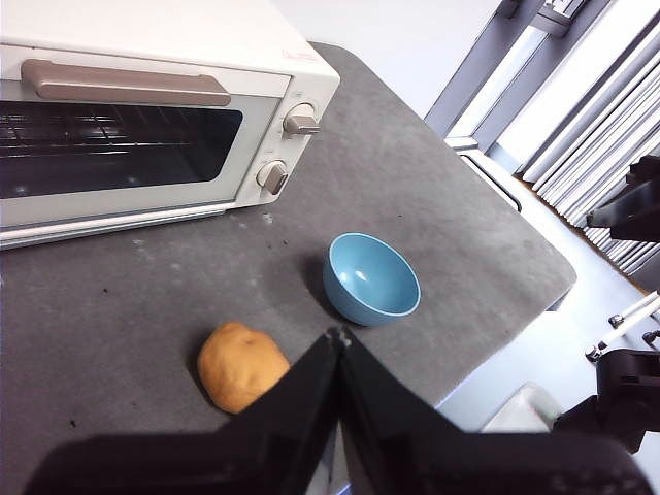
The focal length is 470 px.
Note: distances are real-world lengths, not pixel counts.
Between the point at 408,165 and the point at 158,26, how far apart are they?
23.46 inches

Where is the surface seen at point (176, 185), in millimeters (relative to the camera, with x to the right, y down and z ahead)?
(-154, -60, 450)

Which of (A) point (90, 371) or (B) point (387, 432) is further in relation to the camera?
(A) point (90, 371)

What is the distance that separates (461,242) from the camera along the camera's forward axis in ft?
2.57

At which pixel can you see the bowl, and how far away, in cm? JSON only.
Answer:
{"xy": [372, 278], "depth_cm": 57.2}

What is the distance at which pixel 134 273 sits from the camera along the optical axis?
17.35 inches

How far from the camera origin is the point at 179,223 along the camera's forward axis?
0.51 meters

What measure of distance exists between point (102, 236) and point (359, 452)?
429mm

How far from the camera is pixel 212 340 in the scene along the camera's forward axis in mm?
394

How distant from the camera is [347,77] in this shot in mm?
1029

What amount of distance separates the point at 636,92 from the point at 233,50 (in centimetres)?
310.8

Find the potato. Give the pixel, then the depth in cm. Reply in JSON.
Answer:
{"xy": [240, 365], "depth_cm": 38.0}

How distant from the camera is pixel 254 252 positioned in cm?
53.5

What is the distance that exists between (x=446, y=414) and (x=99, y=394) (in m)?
0.35

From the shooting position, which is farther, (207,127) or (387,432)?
(207,127)

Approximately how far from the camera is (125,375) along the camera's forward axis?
0.37 metres

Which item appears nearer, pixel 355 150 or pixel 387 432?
pixel 387 432

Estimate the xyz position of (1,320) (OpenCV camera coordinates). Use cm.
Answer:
(-25.5, 5.5, 35.7)

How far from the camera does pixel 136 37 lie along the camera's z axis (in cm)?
32.7
